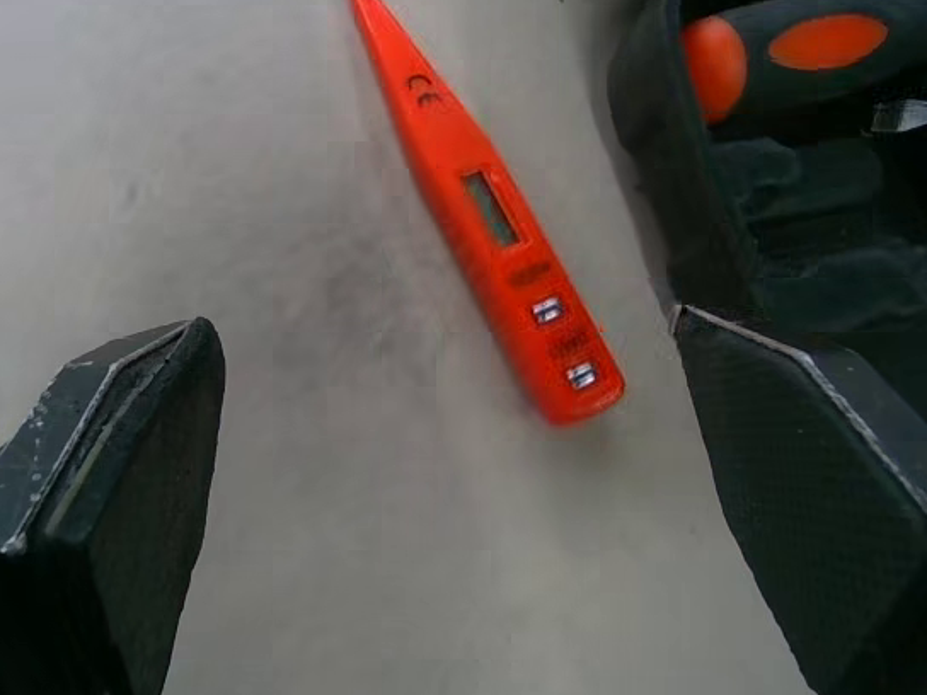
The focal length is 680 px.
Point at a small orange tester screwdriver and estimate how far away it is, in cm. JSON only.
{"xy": [546, 331], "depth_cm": 14.0}
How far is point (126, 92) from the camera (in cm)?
14.4
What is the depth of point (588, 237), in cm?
16.2
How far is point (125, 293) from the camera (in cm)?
12.9
